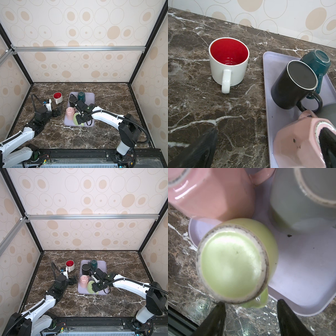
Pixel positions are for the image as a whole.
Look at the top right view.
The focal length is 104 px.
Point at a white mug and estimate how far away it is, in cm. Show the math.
Pixel: (227, 65)
Edge pixels: (210, 67), (247, 62)
Span in the image = √((247 − 210)² + (67 − 62)²) = 37 px
Real span ≈ 7.9 cm
Distance = focal length × real span / span in the image = 104 × 7.9 / 37 = 22.2 cm
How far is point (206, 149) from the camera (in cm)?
7.9
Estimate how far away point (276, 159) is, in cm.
19.9
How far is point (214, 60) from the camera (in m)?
0.203
